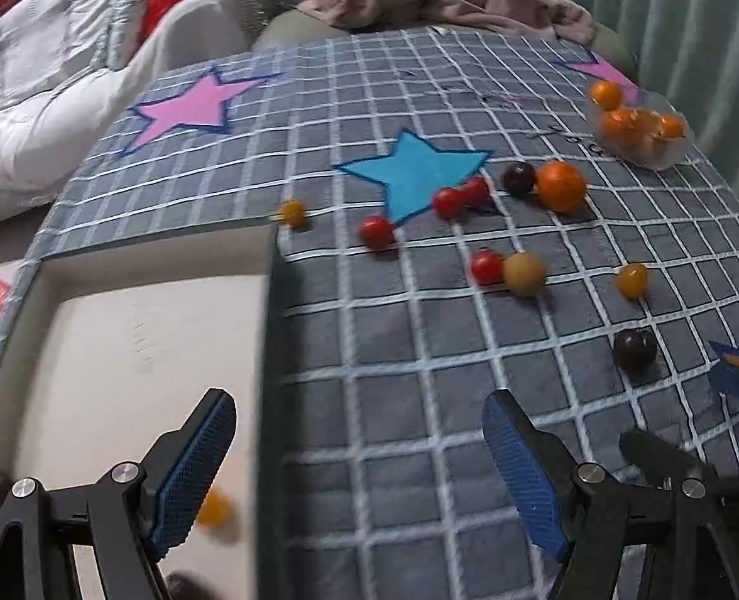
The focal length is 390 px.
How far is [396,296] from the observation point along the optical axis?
0.226m

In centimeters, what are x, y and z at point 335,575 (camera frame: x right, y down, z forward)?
(-1.4, 12.4, 14.3)

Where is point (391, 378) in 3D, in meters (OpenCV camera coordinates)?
(0.011, 0.041, 0.198)

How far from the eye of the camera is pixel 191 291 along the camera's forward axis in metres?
0.234

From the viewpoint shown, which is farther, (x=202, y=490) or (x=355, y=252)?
(x=355, y=252)

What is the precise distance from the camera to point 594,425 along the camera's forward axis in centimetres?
17.3

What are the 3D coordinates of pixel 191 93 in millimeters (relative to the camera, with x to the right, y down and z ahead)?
(-242, -282, 435)

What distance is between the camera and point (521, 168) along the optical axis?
25.6cm

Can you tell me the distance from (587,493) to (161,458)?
3.81 inches

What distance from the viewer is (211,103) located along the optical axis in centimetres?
40.6

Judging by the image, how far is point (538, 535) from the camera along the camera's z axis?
0.070 metres

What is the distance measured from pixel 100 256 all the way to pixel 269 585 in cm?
23.8

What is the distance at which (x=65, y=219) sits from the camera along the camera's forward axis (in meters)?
0.301

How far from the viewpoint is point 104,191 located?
32.1 centimetres

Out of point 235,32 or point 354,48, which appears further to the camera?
point 235,32

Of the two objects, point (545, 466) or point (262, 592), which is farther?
point (262, 592)

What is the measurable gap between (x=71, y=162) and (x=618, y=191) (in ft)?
4.342

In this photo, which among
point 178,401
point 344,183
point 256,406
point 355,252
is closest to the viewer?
point 256,406

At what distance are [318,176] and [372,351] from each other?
15.9 centimetres

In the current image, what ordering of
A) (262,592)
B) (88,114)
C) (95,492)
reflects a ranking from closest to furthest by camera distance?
1. (95,492)
2. (262,592)
3. (88,114)

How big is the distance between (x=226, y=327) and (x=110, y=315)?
0.097 metres

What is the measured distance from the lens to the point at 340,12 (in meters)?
0.691

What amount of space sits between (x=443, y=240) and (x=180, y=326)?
0.177 m
